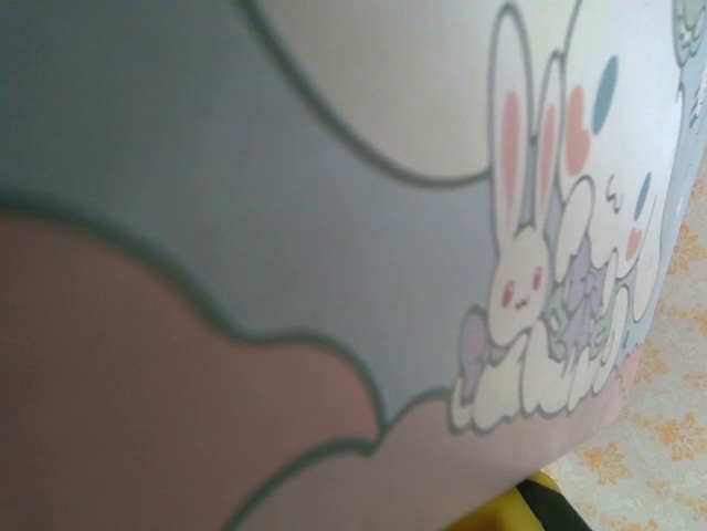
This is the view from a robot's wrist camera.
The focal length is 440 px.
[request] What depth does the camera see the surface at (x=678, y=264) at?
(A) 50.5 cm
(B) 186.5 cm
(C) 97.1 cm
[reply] (A) 50.5 cm
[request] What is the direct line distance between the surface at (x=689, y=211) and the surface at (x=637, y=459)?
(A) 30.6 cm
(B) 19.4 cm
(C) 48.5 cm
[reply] (A) 30.6 cm
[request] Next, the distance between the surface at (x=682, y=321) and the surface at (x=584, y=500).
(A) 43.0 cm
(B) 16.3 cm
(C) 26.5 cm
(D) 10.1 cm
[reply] (C) 26.5 cm
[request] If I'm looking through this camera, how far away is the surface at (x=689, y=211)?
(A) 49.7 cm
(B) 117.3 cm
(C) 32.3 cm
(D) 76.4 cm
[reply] (A) 49.7 cm
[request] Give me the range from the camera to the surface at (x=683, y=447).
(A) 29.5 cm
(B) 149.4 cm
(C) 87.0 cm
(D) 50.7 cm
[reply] (D) 50.7 cm
